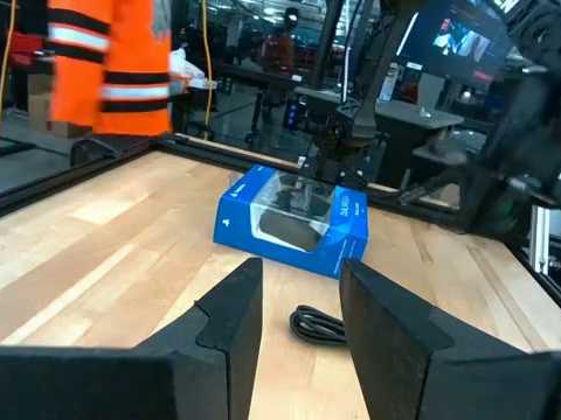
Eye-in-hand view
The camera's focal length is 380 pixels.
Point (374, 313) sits 7.9 centimetres from the camera.
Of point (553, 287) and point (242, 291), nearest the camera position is point (242, 291).
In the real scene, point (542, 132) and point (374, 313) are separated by 44.4 centimetres, point to point.
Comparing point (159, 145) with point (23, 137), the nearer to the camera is point (159, 145).
